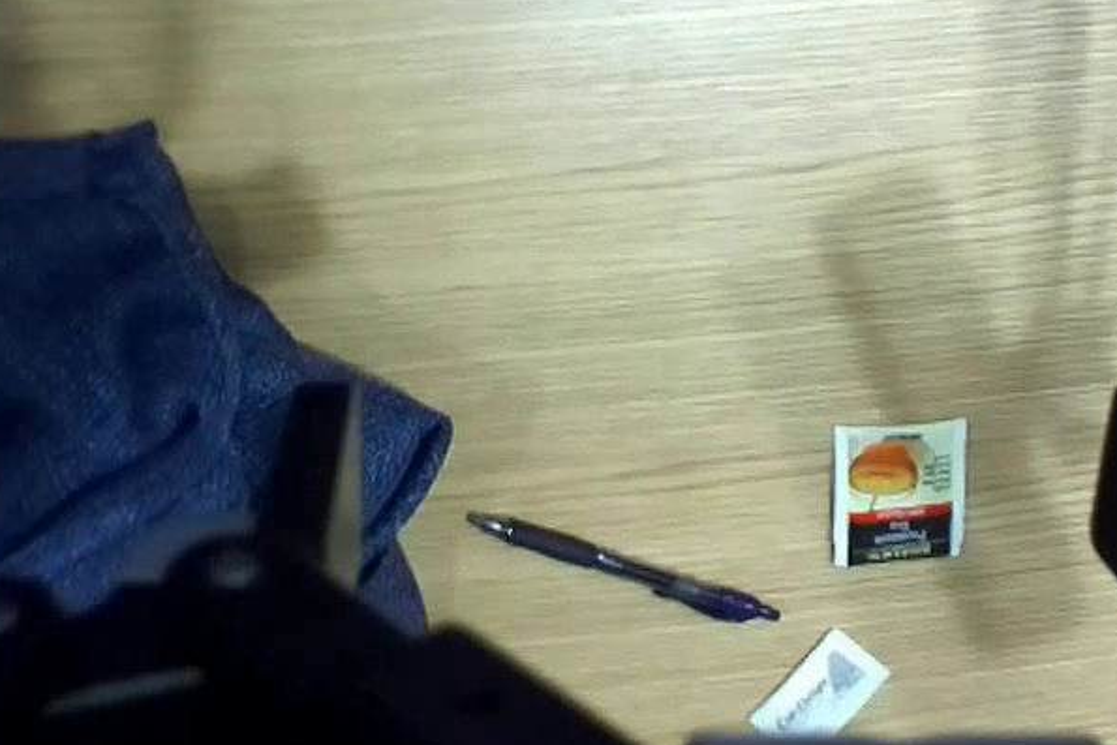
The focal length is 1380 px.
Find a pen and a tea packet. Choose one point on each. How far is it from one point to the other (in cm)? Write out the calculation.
Pen: at (622, 569), depth ≈ 58.5 cm
Tea packet: at (902, 490), depth ≈ 59.2 cm
Gap across the image ≈ 12.5 cm
Depth gap = 59.2 − 58.5 = 0.7 cm
Straight-line distance = √(gap across the image² + depth gap²) = √(12.5² + 0.7²) = 12.5 cm
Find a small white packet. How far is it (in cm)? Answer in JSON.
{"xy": [819, 682], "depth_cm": 61.1}
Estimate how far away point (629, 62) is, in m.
0.535
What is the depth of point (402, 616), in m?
0.560
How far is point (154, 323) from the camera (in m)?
0.469
